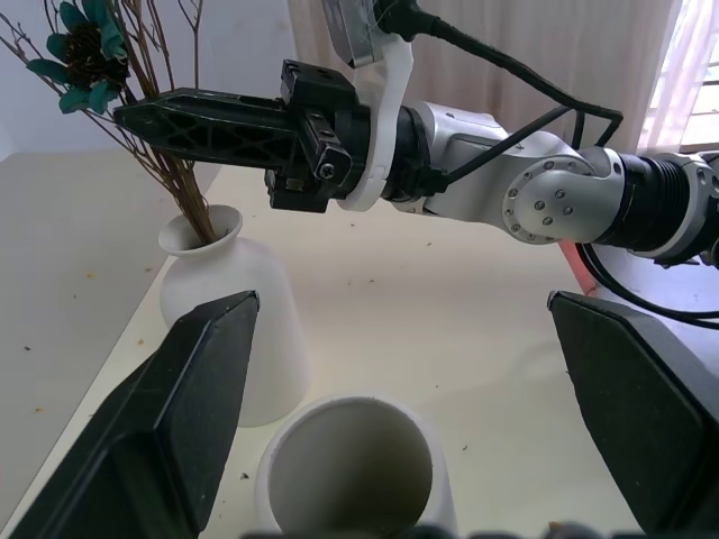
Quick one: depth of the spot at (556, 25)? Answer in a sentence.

Seen from the camera, the spot at (556, 25) lies at a depth of 103.8 centimetres.

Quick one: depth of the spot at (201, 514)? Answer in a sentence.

Seen from the camera, the spot at (201, 514) lies at a depth of 6.9 centimetres.

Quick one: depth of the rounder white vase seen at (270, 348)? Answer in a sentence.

Seen from the camera, the rounder white vase seen at (270, 348) lies at a depth of 28.4 centimetres.

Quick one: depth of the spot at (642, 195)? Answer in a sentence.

Seen from the camera, the spot at (642, 195) lies at a depth of 24.1 centimetres.

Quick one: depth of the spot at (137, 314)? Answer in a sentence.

Seen from the camera, the spot at (137, 314) lies at a depth of 41.1 centimetres.

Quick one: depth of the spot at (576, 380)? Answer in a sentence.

Seen from the camera, the spot at (576, 380) lies at a depth of 9.1 centimetres.

